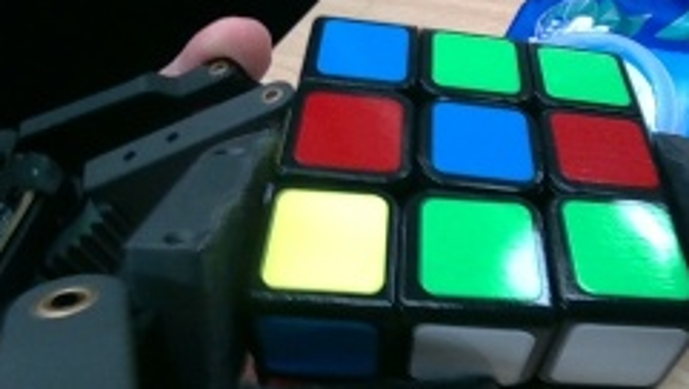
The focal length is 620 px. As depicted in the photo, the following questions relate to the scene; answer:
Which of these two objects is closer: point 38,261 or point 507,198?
point 507,198

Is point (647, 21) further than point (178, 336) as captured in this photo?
Yes

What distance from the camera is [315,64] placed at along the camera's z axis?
0.117 m

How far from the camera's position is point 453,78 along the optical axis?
0.353 ft

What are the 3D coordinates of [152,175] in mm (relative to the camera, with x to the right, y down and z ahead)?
(-40, -4, 136)

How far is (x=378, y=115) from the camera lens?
0.108 m

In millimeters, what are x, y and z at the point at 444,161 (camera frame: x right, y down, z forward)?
(17, -5, 101)

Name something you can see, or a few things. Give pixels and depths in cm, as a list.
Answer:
- cube [470, 181]: 9.9 cm

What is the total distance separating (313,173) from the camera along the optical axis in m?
0.091

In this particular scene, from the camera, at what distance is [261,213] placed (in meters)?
0.086

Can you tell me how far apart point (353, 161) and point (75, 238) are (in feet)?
0.221

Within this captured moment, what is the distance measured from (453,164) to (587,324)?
32 millimetres

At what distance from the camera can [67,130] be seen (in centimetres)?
14.7

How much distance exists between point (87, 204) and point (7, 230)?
0.016 meters

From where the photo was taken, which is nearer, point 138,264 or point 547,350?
point 138,264

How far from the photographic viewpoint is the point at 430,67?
11.7 centimetres

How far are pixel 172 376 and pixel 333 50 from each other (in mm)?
70

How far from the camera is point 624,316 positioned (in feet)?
0.281
